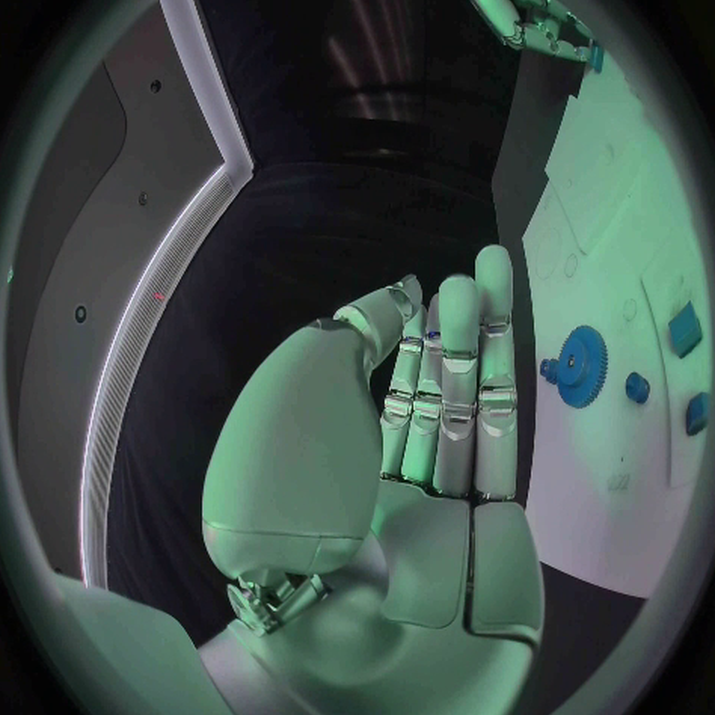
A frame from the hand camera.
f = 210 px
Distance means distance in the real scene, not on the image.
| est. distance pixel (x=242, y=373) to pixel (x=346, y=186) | 35.9 inches |
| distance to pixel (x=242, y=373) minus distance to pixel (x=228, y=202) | -18.2 inches |
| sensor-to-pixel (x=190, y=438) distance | 26.7 inches |
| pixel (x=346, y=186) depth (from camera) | 37.8 inches |
